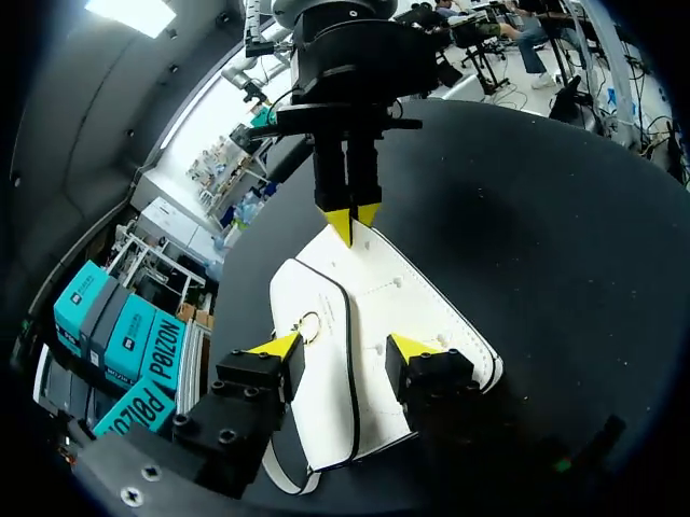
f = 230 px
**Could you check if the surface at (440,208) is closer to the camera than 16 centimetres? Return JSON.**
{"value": false}

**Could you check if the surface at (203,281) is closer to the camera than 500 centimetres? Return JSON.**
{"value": true}

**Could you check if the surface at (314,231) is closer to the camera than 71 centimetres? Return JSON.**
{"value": true}

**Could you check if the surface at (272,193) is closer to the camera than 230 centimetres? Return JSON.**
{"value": false}

